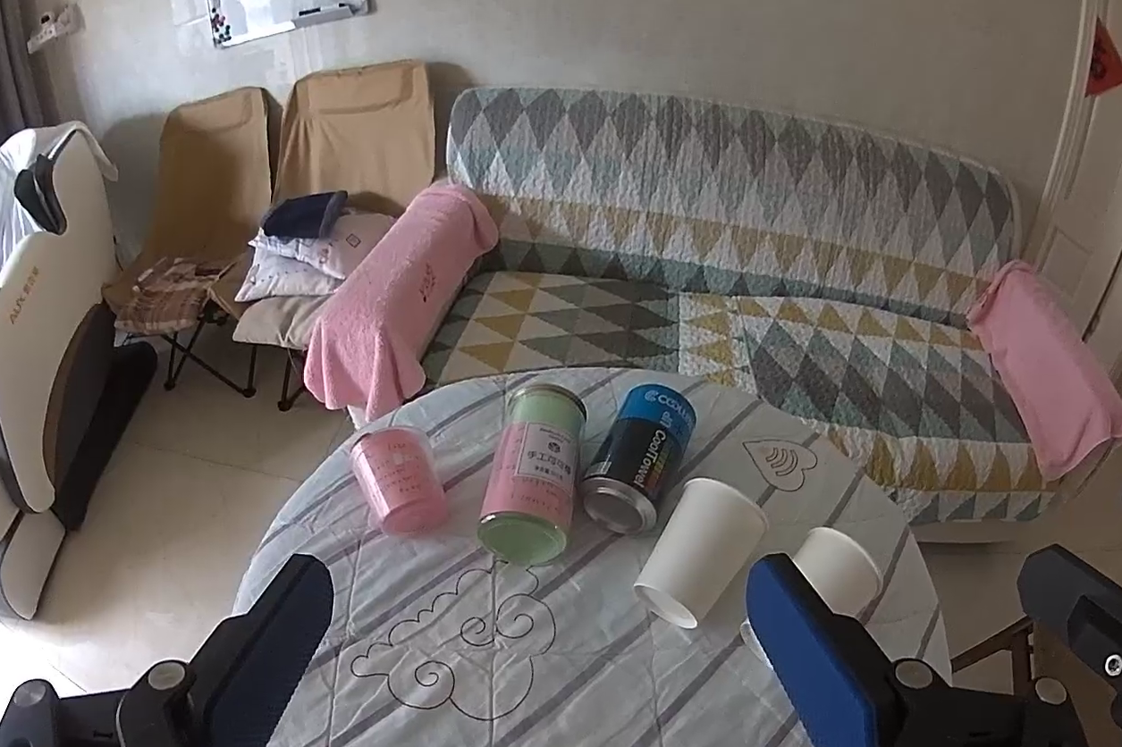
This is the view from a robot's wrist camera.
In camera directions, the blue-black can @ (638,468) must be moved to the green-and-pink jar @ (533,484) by 77 millimeters to the left, 10 millimeters down and 11 millimeters back.
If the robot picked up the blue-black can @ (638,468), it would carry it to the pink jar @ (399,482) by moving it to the left in the frame.
